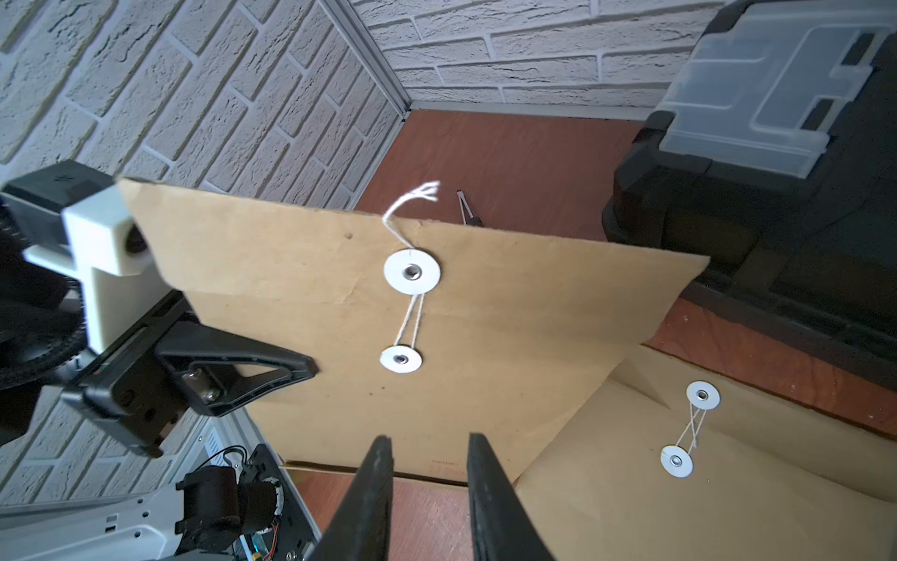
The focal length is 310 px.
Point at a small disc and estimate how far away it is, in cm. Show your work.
Location: (400, 357)
Endpoints: (380, 359), (422, 359)
Size in the image = 422 - 380 = 42 px
Actual size ≈ 2.4 cm
Distance from the camera = focal length × actual size / size in the image = 310 × 2.4 / 42 = 17.7 cm
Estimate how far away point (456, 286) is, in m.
0.14
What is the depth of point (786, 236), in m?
0.18
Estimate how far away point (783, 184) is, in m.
0.19
